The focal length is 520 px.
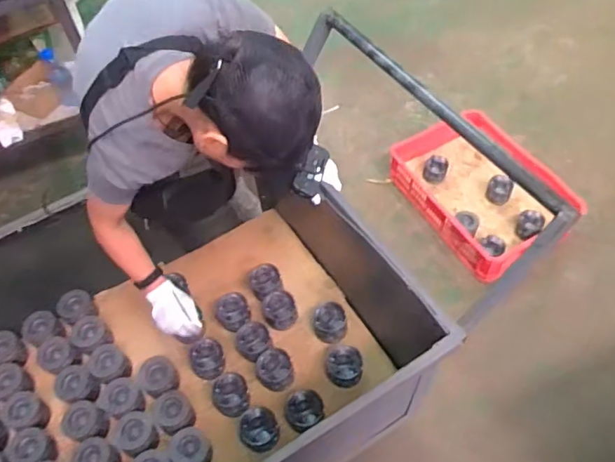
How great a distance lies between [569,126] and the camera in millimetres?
2410

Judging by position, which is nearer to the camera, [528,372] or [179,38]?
[179,38]

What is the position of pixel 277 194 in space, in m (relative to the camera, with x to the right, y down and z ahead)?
(-0.095, -0.116, 1.652)

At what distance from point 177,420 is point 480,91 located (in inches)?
82.65

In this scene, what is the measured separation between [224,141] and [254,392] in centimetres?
74.1

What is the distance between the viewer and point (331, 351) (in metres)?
1.30

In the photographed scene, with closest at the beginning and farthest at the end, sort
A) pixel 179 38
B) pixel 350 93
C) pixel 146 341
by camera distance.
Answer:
1. pixel 179 38
2. pixel 146 341
3. pixel 350 93

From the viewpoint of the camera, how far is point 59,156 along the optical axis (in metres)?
2.18

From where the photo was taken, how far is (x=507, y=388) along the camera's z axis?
1.47 metres

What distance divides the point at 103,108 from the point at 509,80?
2.22 meters

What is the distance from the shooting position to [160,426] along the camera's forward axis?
1199mm

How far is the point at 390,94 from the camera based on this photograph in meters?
2.26

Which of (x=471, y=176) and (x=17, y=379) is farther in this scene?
(x=471, y=176)

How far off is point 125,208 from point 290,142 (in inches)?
19.20

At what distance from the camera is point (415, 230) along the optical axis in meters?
2.02

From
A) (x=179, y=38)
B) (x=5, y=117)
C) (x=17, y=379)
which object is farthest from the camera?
(x=5, y=117)

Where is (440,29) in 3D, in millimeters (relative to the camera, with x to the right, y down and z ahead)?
(677, -1027, 2682)

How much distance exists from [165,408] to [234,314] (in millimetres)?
284

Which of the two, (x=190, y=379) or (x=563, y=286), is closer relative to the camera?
(x=190, y=379)

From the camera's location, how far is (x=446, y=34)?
8.777 feet

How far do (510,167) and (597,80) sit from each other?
75.45 inches

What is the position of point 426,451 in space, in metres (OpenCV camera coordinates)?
(0.324, 0.602, 1.433)

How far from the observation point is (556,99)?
8.161ft
